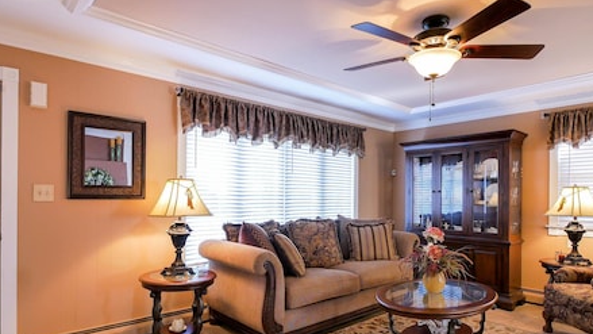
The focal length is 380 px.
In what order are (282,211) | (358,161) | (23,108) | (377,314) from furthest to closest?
1. (358,161)
2. (282,211)
3. (377,314)
4. (23,108)

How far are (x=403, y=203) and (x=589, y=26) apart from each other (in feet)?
11.1

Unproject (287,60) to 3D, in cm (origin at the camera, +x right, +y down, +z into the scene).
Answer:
(-8, -93, 345)

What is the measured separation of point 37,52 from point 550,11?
11.9 ft

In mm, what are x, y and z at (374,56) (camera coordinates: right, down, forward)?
(669, -933, 3350)

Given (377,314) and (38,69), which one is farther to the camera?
(377,314)

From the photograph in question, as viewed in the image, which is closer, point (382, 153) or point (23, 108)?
point (23, 108)

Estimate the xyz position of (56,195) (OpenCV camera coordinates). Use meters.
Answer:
(-1.86, 0.23, 2.95)

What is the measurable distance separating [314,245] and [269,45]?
1.91 meters

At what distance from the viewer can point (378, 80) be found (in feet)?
13.1

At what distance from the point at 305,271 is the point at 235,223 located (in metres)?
0.85

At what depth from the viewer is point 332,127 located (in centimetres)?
505

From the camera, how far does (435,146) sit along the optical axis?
16.4 ft

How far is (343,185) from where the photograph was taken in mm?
5320

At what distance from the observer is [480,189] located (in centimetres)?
462

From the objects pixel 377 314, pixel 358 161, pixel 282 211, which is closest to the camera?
pixel 377 314

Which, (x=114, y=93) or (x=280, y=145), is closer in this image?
(x=114, y=93)

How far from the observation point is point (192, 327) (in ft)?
9.67

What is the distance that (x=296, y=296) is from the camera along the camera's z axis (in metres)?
2.99

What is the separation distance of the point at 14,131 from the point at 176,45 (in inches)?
52.7

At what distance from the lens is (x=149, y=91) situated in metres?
3.50

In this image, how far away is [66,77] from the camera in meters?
3.06

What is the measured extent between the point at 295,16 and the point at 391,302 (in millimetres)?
2112
